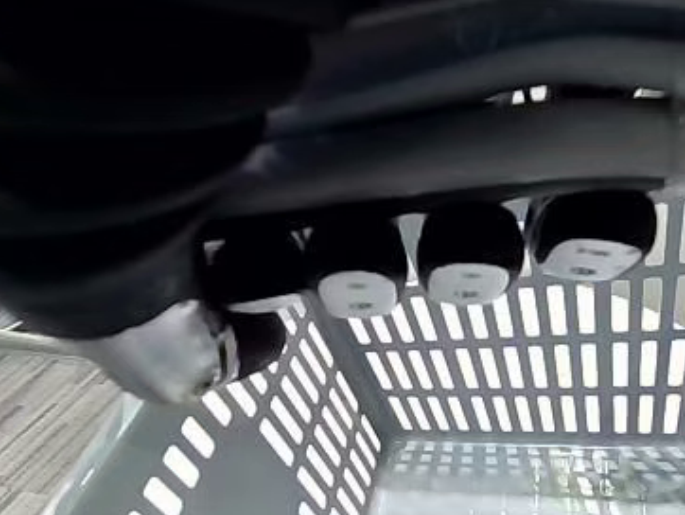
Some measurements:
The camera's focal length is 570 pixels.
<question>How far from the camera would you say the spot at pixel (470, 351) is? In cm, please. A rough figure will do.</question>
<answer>32 centimeters</answer>
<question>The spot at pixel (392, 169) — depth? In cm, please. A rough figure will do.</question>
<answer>8 centimeters</answer>
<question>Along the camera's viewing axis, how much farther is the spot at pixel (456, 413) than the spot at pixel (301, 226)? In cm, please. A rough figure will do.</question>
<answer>27 centimeters</answer>
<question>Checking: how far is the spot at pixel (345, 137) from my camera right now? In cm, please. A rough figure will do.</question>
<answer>8 centimeters</answer>
